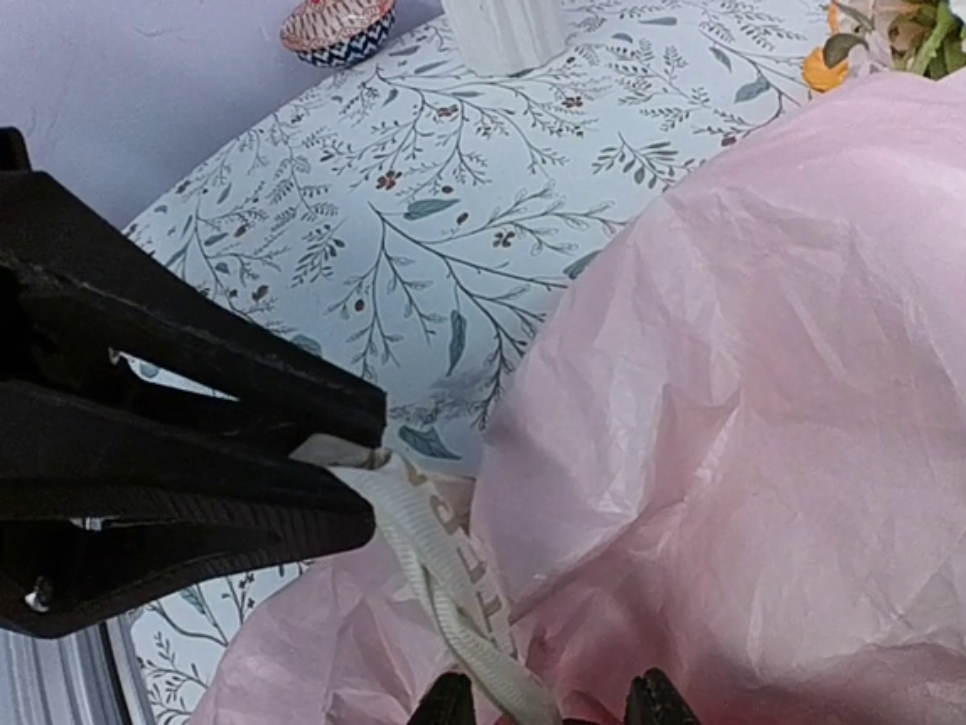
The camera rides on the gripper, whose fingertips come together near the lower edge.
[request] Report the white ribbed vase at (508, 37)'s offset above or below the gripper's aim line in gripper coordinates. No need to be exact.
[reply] It's 7in up.
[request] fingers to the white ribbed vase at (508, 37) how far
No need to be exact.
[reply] That's about 15in.
